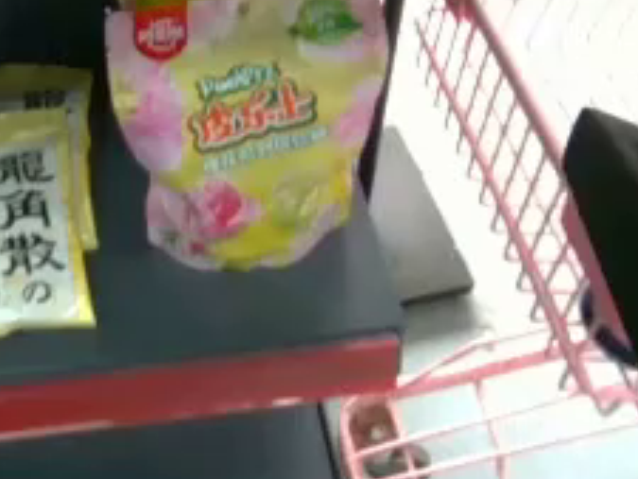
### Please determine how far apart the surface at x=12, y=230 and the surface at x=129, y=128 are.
approx. 13.1 centimetres

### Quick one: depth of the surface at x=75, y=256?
approx. 63.3 centimetres

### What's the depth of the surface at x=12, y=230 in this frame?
approx. 63.1 centimetres

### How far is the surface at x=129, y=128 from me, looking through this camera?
approx. 56.9 centimetres

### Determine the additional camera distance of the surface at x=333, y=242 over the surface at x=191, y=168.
approx. 9.8 centimetres

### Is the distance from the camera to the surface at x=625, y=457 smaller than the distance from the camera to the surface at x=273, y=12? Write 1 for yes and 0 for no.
0

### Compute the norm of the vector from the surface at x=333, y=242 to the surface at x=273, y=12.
approx. 18.9 centimetres

